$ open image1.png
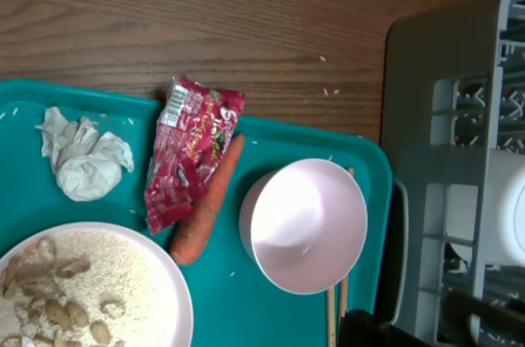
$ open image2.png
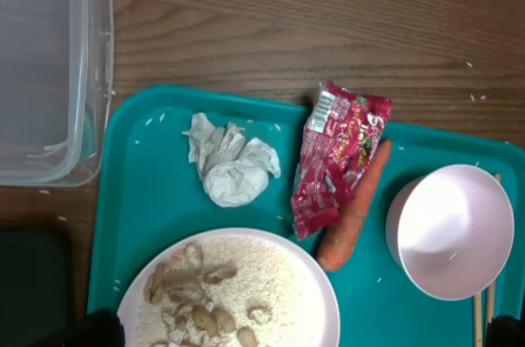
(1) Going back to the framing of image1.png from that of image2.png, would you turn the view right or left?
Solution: right
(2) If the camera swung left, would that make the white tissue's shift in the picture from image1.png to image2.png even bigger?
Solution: yes
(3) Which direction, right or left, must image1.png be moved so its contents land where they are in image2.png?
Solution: right
